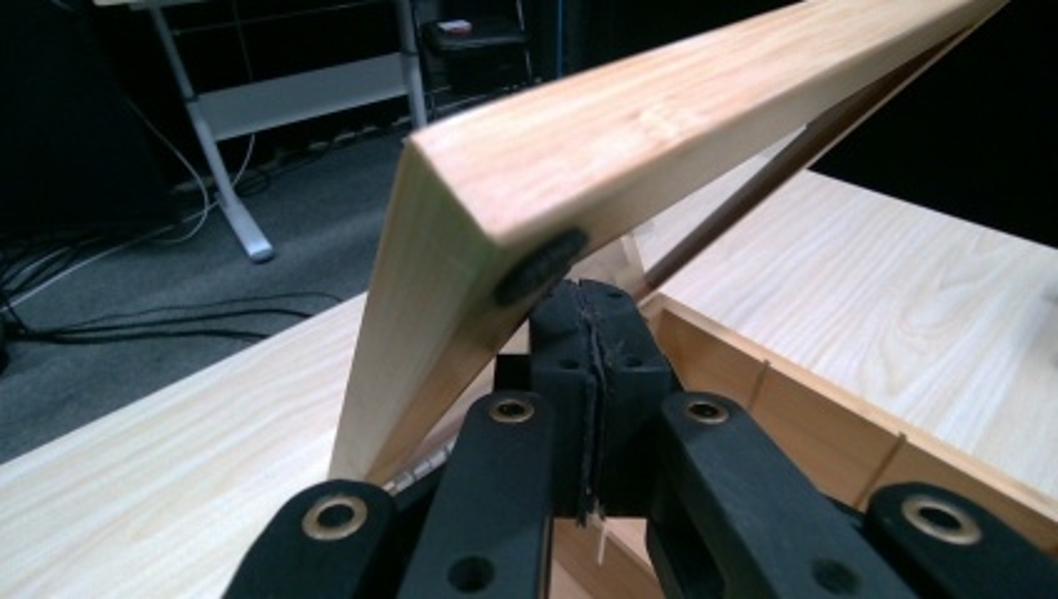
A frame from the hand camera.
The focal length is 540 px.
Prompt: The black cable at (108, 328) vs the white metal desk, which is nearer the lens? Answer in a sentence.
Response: The nearer to the camera, of the black cable at (108, 328) and the white metal desk, is the black cable.

